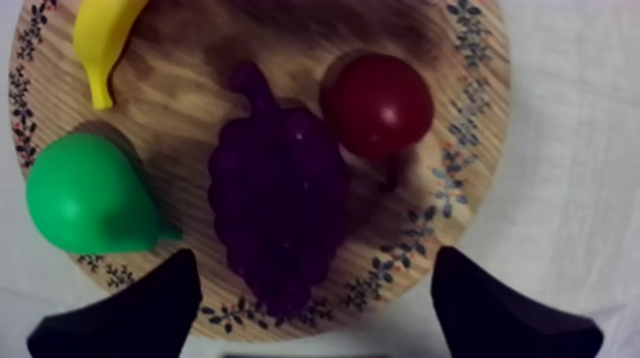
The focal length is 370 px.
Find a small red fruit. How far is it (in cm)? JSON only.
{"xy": [378, 104], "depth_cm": 14.4}
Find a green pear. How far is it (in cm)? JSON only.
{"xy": [87, 194], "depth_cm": 14.5}
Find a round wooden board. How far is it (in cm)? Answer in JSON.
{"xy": [477, 125], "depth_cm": 18.1}
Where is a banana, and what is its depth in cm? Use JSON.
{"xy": [104, 39], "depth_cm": 14.9}
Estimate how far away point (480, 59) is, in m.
0.172
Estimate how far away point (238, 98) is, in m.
0.184
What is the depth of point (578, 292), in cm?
22.6
